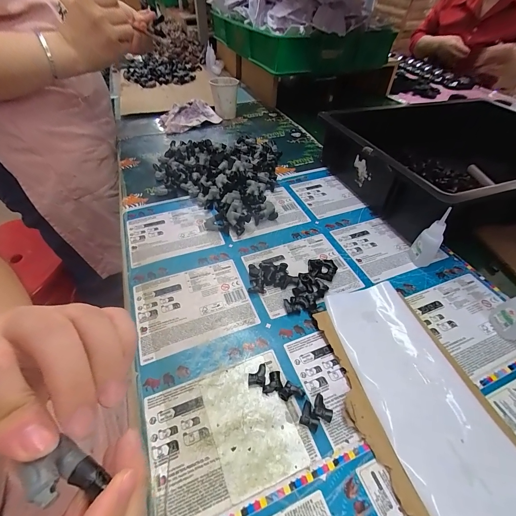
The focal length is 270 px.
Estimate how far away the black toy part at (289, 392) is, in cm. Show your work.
Opposite edges: (286, 381), (303, 397)
Real size ≈ 2.2 cm
Apparent size = √((303 - 286)² + (397 - 381)²) = 23 px
Depth = focal length · real size / apparent size = 270 · 2.2 / 23 = 25.8 cm
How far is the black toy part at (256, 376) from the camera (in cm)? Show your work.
Opposite edges: (262, 363), (262, 387)
Real size ≈ 2.4 cm
Apparent size = 387 - 363 = 24 px
Depth = focal length · real size / apparent size = 270 · 2.4 / 24 = 27.0 cm
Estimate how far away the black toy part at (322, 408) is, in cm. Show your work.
Opposite edges: (314, 398), (330, 422)
Real size ≈ 2.6 cm
Apparent size = √((330 - 314)² + (422 - 398)²) = 29 px
Depth = focal length · real size / apparent size = 270 · 2.6 / 29 = 24.2 cm
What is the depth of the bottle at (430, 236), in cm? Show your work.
Opposite edges: (449, 207), (426, 266)
Real size ≈ 8.4 cm
Apparent size = √((449 - 426)² + (266 - 207)²) = 63 px
Depth = focal length · real size / apparent size = 270 · 8.4 / 63 = 36.0 cm
